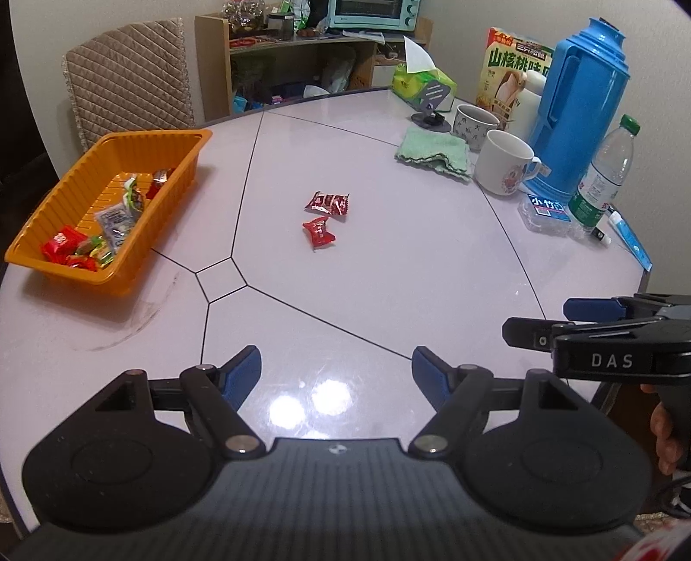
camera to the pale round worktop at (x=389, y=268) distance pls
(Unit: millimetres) 356mm
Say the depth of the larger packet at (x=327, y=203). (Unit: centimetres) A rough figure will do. 39cm
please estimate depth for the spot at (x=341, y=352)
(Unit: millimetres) 289mm
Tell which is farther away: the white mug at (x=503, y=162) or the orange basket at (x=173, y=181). the white mug
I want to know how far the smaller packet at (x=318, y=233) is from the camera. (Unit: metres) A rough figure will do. 0.36m
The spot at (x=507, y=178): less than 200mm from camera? no
